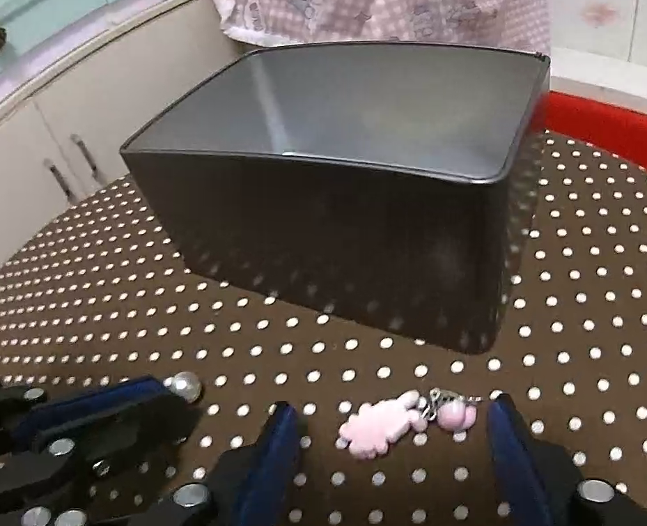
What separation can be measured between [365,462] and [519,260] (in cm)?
9.4

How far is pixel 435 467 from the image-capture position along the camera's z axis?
4.34 inches

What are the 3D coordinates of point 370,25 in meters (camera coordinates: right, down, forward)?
(0.064, -0.405, 0.651)

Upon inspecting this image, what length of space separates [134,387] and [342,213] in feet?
0.291

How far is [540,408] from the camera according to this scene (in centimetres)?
11.3

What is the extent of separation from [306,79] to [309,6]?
706 millimetres

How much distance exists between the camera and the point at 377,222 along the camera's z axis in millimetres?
111

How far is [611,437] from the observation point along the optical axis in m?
0.099

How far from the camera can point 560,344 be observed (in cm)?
12.6

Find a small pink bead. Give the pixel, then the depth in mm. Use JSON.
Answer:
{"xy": [453, 414], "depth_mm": 111}

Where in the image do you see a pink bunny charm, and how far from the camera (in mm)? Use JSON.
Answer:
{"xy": [379, 426], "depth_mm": 116}

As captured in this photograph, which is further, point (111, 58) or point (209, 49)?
point (209, 49)

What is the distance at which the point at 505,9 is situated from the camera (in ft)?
2.790

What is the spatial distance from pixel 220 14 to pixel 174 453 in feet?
3.094

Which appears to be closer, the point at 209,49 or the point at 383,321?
the point at 383,321

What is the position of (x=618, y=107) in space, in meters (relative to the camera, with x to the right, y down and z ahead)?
(0.738, -0.431, 0.872)

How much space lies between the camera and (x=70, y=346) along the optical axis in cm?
18.6

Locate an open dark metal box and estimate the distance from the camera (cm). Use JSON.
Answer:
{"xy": [342, 207], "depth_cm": 11.3}

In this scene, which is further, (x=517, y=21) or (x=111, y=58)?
(x=517, y=21)

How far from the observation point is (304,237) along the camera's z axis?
5.18 inches
